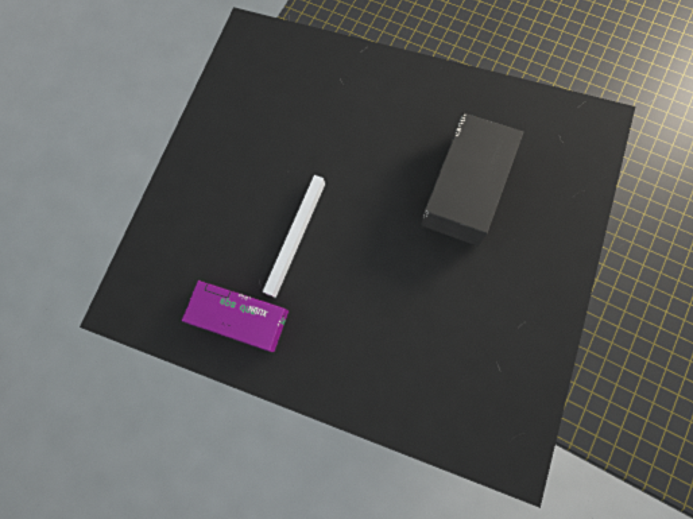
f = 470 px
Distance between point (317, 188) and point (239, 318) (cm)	13 centimeters
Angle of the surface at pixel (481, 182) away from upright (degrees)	90°
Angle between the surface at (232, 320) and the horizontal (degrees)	0°
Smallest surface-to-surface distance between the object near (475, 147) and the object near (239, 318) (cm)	14 centimeters
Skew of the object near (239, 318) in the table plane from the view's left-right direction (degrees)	18°
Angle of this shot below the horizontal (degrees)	76°
